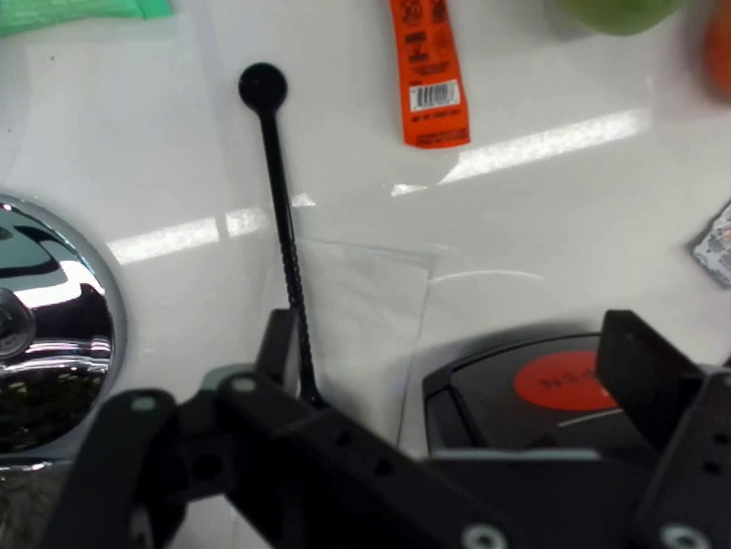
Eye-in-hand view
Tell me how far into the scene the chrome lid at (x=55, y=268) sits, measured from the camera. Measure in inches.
The camera is 10.1 in from the chrome lid at (x=55, y=268).
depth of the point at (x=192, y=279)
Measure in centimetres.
Looks like 27.6 cm.
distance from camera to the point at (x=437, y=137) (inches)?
It's 10.3 in away.
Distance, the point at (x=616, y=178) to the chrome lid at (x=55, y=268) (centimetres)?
Approximately 27.3 cm.
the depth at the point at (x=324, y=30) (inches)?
Somewhere near 10.0 in.
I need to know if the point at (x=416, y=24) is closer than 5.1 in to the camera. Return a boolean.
false
